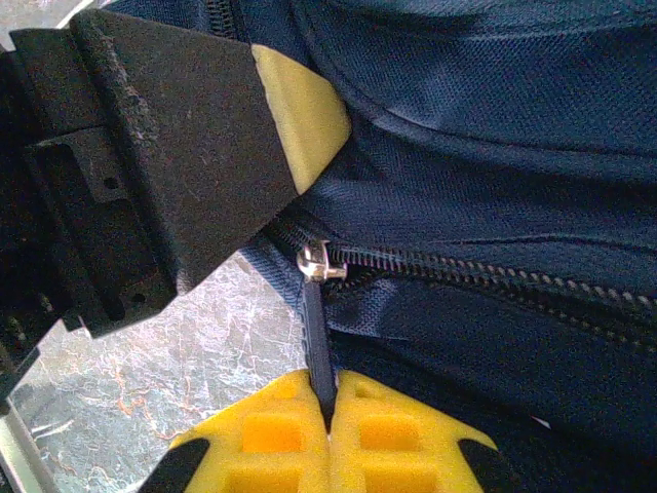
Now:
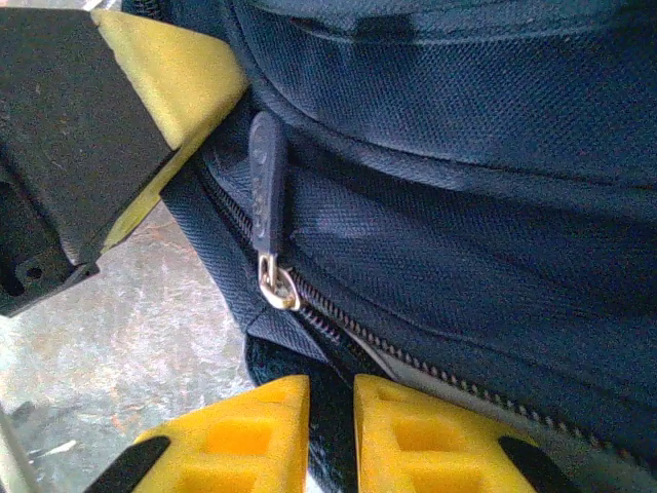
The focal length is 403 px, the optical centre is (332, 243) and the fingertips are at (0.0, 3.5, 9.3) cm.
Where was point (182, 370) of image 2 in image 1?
[186, 358]
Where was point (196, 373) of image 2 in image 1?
[200, 361]
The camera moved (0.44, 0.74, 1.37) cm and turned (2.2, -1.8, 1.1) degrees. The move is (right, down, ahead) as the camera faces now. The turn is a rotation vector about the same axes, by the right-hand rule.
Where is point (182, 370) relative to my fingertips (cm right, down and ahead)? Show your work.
Same point in image 1: (186, 358)
Lens distortion: small
With the camera's turn undone = (186, 358) rotated by (-2.2, 1.8, -1.1) degrees = (201, 376)
Parallax in x = 201 - 182 = 19 px
Pixels from centre = 201 - 332 = -131 px
Depth = (focal length × move right - pixels from centre × move ahead) / parallax = (403 × 0.44 - (-131) × 1.37) / 19 = (177.32 - (-179.47)) / 19 = 356.79 / 19 = 18.8 cm
Right of the camera = (x - centre x) × depth / focal length = (182 - 332) × 18.8 / 403 = -7.0 cm
Down from the camera = (y - centre y) × depth / focal length = (370 - 243) × 18.8 / 403 = 5.9 cm
From the fingertips = (right, down, depth) - fingertips = (-7.0, 5.9, 18.8) - (0.0, 3.5, 9.3) = (-7.0, 2.4, 9.5) cm
Between the fingers? no
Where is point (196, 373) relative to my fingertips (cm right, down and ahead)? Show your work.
Same point in image 1: (200, 361)
Lens distortion: small
With the camera's turn undone = (200, 361) rotated by (-2.2, 1.8, -1.1) degrees = (215, 379)
Parallax in x = 215 - 196 = 19 px
Pixels from centre = 215 - 332 = -117 px
Depth = (focal length × move right - pixels from centre × move ahead) / parallax = (403 × 0.44 - (-117) × 1.37) / 19 = (177.32 - (-160.29)) / 19 = 337.61 / 19 = 17.8 cm
Right of the camera = (x - centre x) × depth / focal length = (196 - 332) × 17.8 / 403 = -6.0 cm
Down from the camera = (y - centre y) × depth / focal length = (373 - 243) × 17.8 / 403 = 5.7 cm
From the fingertips = (right, down, depth) - fingertips = (-6.0, 5.7, 17.8) - (0.0, 3.5, 9.3) = (-6.0, 2.2, 8.5) cm
Between the fingers? no
